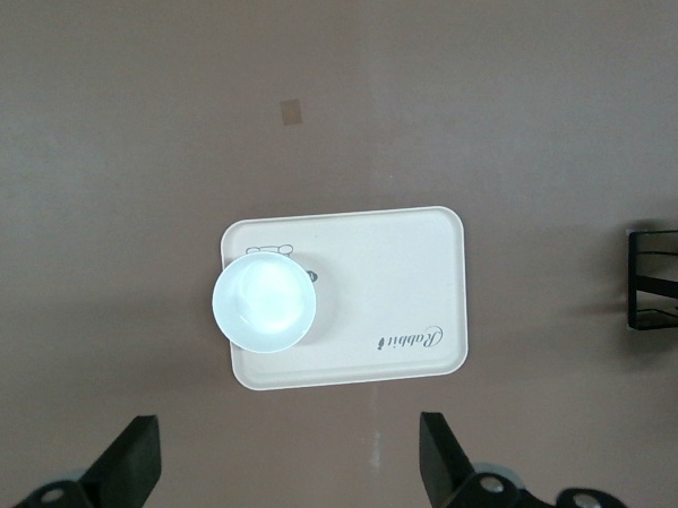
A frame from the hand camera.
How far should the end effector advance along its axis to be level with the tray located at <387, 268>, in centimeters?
Around 40.2 centimeters.
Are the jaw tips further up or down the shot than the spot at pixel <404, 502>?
Up.
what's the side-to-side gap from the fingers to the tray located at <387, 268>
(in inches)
Right 3.8 inches.
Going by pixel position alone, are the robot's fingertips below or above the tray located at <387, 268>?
Below.
